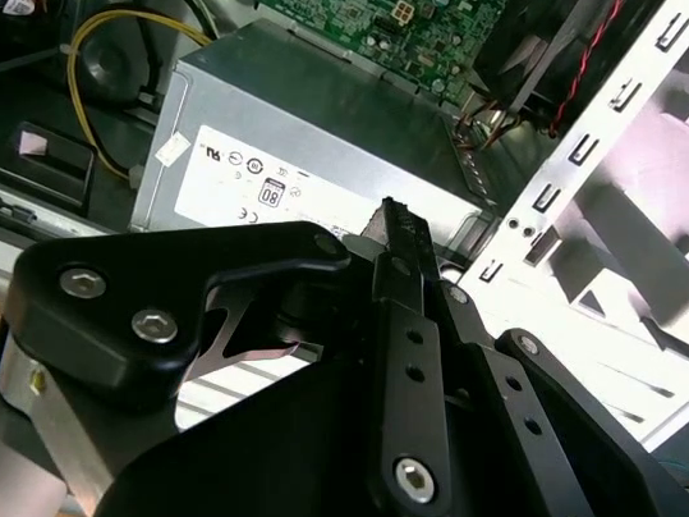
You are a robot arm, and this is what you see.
what depth is point (400, 463) at
Answer:
Approximately 6 cm.
How far is point (569, 503) from me, looking through this camera?
Answer:
Approximately 7 cm.
From point (569, 503), how far is point (233, 120)?
Answer:
Approximately 17 cm.
the depth at point (200, 474)?
Answer:
Approximately 6 cm.
